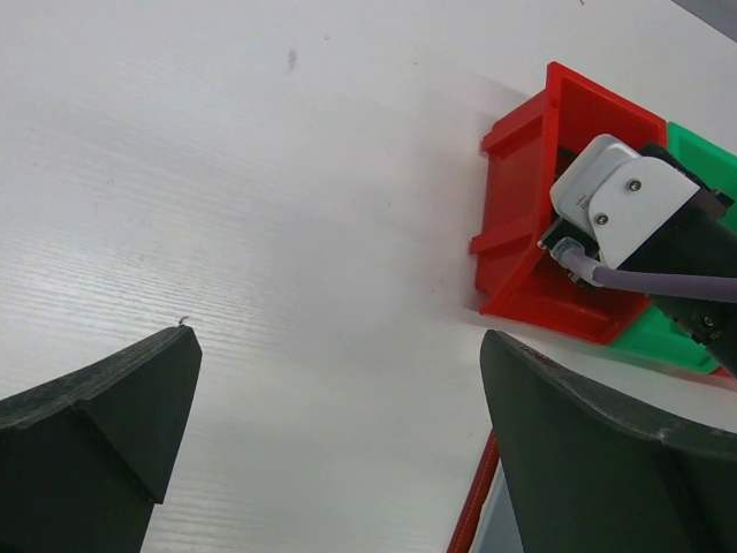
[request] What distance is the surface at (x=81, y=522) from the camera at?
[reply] Depth: 0.085 m.
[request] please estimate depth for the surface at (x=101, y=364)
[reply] Close to 0.106 m.
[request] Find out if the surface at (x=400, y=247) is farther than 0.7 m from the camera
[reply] No.
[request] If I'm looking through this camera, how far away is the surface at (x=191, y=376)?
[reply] 0.143 m from the camera.
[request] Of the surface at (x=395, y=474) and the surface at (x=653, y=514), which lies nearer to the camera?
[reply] The surface at (x=653, y=514) is the nearer one.
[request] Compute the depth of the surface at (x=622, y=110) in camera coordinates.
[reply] Close to 0.377 m.
